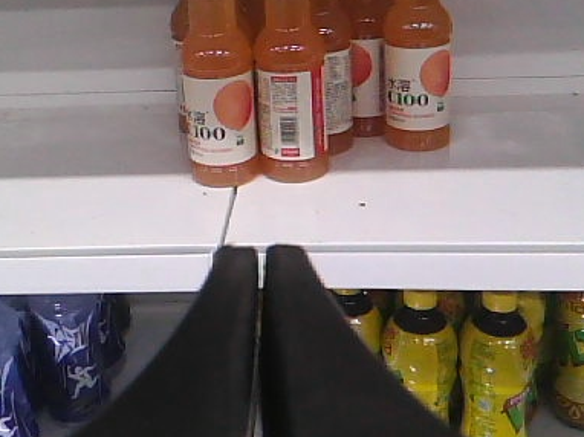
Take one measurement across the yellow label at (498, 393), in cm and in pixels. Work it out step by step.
True size ≈ 5.4 cm
Edge pixels: (464, 391), (526, 395)
Apparent size = √((526 − 464)² + (395 − 391)²) = 62 px
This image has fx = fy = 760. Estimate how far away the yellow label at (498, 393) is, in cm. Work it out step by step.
Depth = focal length × true size / apparent size = 760 × 5.4 / 62 = 66.2 cm
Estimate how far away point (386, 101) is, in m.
0.740
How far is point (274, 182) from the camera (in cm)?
68.5
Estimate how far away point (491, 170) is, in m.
0.682
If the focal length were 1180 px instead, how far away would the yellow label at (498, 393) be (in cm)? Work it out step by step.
Depth = focal length × true size / apparent size = 1180 × 5.4 / 62 = 102.8 cm
